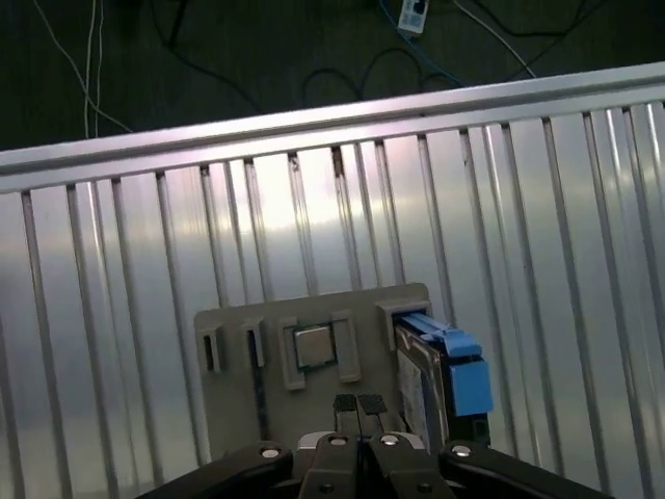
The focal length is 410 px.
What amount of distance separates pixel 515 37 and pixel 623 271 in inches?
46.01

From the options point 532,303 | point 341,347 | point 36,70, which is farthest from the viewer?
point 36,70

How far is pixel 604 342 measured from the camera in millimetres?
380

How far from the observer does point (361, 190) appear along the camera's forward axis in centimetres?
37.7

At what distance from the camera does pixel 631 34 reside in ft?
4.255

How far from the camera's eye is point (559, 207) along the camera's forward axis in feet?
1.265

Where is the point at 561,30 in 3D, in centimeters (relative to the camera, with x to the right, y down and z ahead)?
(73.0, -70.5, 128.5)

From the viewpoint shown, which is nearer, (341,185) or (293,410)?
(293,410)

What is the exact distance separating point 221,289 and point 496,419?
0.276m

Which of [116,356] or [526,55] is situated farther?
[526,55]

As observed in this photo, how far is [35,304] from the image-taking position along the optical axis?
36.2 centimetres

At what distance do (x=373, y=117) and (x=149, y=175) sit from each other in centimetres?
21.1

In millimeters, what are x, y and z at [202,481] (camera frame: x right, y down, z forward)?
(-29, 52, 94)

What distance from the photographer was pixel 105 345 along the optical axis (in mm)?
363

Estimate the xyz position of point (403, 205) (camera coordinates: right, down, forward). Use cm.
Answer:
(6.7, -4.5, 37.7)

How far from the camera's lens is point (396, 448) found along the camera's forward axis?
0.362ft

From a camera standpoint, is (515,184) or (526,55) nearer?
(515,184)

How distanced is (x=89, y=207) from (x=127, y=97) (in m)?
1.010

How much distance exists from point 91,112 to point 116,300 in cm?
108.1

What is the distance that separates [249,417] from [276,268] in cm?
13.1

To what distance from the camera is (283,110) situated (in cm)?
121.8

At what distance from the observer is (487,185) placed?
38.1cm

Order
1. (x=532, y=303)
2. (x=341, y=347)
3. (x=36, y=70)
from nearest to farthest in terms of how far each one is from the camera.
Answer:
1. (x=341, y=347)
2. (x=532, y=303)
3. (x=36, y=70)
